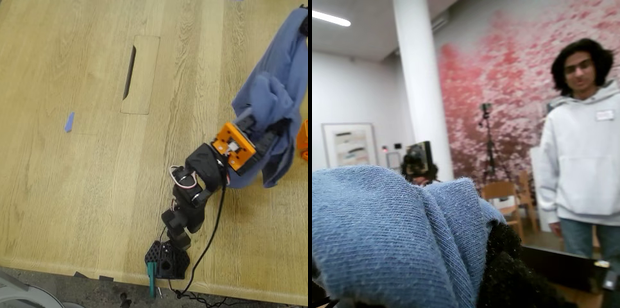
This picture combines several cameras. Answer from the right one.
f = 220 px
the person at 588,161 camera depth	99.1 cm.
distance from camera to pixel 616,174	94.2 cm.
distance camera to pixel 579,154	101.1 cm.
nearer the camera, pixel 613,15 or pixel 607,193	Pixel 607,193.
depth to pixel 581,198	101.4 cm.
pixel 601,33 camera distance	231.4 cm.
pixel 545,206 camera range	116.7 cm.
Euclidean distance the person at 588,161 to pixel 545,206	32.6 cm.
